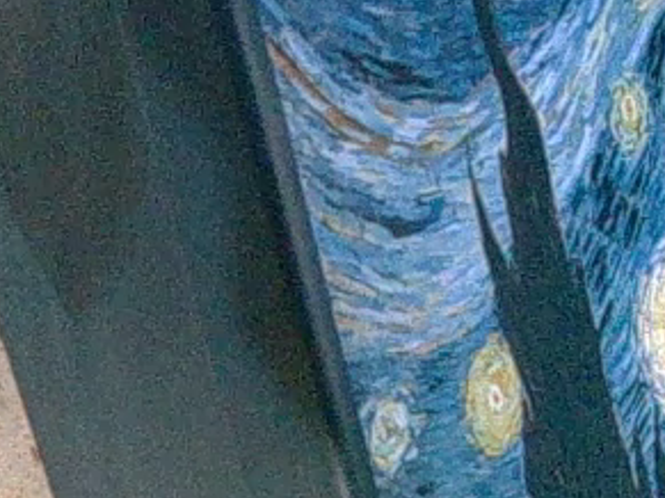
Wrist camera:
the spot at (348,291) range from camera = 0.077 m
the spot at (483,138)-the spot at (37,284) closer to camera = the spot at (483,138)
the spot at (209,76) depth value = 0.072 m
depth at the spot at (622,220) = 0.107 m
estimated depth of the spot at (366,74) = 0.078 m
